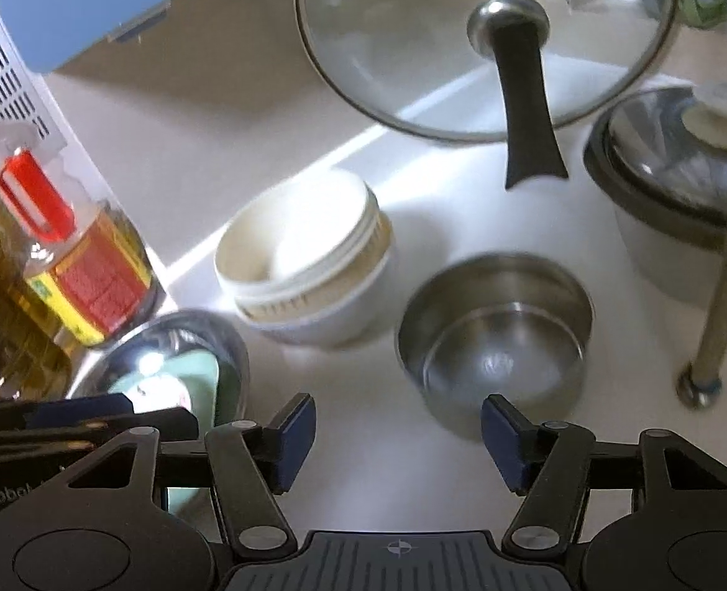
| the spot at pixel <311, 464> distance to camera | 10.9 inches |
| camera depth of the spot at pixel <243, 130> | 14.9 inches |
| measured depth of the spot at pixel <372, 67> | 16.5 inches |
